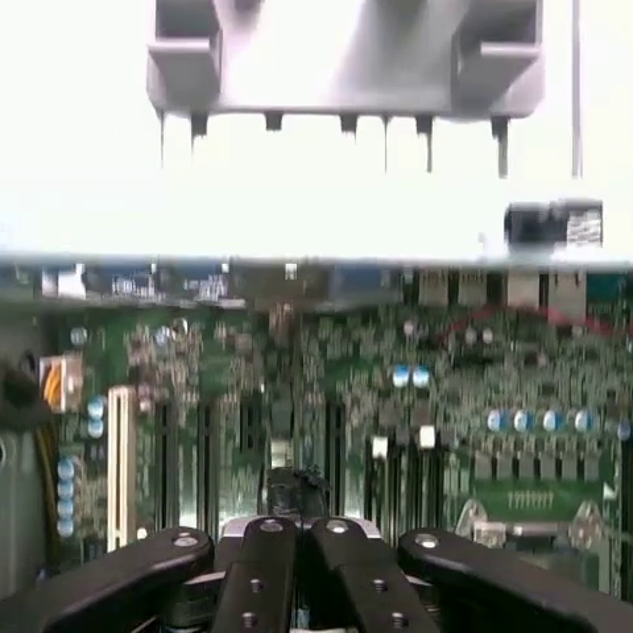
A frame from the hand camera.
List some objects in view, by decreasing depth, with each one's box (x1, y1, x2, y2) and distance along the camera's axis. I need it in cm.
- black memory slot: [196, 401, 220, 539], 25.2 cm
- black memory slot: [154, 402, 179, 530], 25.2 cm
- black memory slot: [324, 398, 346, 516], 25.1 cm
- blue capacitor: [87, 397, 106, 419], 24.9 cm
- blue capacitor: [392, 365, 410, 388], 24.9 cm
- blue capacitor: [57, 456, 75, 481], 24.8 cm
- blue capacitor: [57, 518, 75, 538], 24.8 cm
- gray plastic bracket: [148, 0, 543, 117], 24.8 cm
- blue capacitor: [87, 418, 104, 439], 24.8 cm
- blue capacitor: [57, 480, 75, 500], 24.8 cm
- blue capacitor: [57, 500, 74, 520], 24.8 cm
- blue capacitor: [411, 365, 430, 389], 24.7 cm
- beige connector slot: [107, 386, 136, 553], 24.4 cm
- blue capacitor: [513, 410, 531, 433], 24.4 cm
- blue capacitor: [487, 410, 505, 433], 24.4 cm
- blue capacitor: [542, 409, 562, 433], 24.2 cm
- blue capacitor: [574, 410, 593, 433], 24.2 cm

